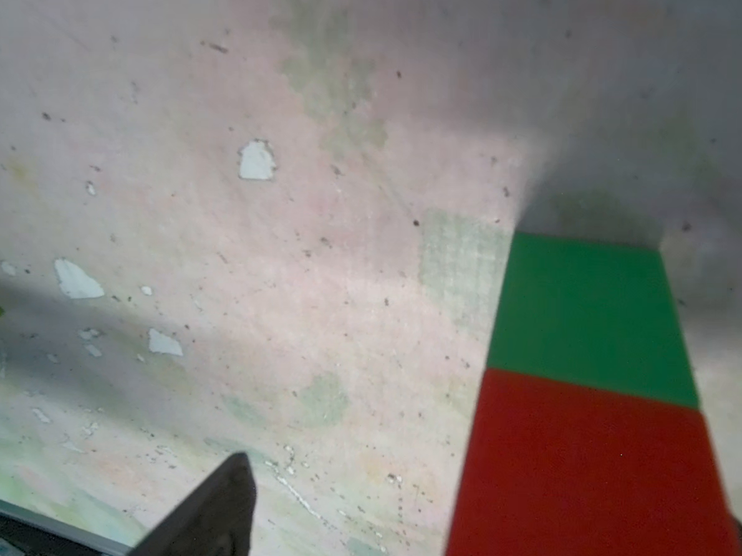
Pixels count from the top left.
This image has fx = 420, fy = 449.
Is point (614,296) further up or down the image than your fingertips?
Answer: up
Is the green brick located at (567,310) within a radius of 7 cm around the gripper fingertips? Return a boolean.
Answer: true
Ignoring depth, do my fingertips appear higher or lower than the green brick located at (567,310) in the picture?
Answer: lower
